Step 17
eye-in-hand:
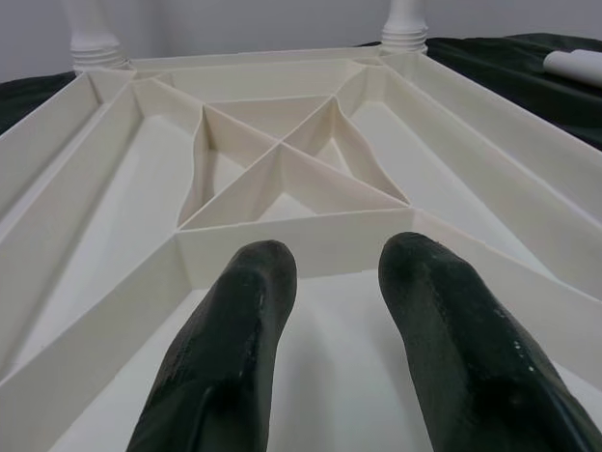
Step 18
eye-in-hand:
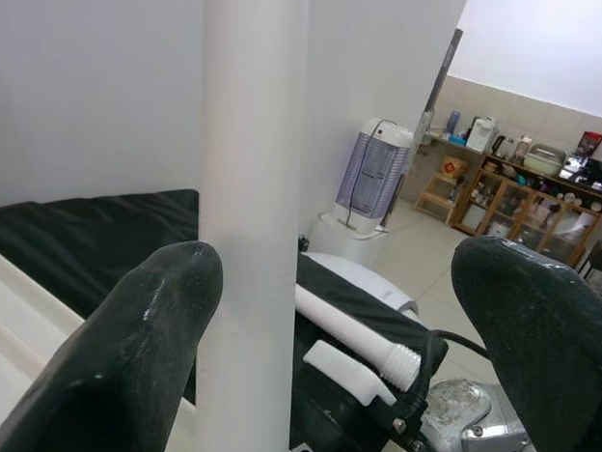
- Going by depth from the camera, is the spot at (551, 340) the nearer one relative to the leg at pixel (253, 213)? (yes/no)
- yes
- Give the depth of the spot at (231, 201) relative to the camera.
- 11.0 cm
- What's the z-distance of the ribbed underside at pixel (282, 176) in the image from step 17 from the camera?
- 24.7 cm
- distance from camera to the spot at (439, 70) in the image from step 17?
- 37.4 cm
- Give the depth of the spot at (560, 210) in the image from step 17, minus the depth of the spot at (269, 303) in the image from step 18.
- 7.6 cm
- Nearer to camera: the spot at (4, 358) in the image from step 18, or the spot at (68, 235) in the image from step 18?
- the spot at (4, 358) in the image from step 18
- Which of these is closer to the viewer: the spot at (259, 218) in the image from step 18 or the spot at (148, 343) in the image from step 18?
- the spot at (148, 343) in the image from step 18
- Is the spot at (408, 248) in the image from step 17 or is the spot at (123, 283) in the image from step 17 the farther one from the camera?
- the spot at (123, 283) in the image from step 17
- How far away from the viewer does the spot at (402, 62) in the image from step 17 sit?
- 41.8 cm
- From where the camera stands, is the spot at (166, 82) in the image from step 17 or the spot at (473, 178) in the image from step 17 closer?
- the spot at (473, 178) in the image from step 17
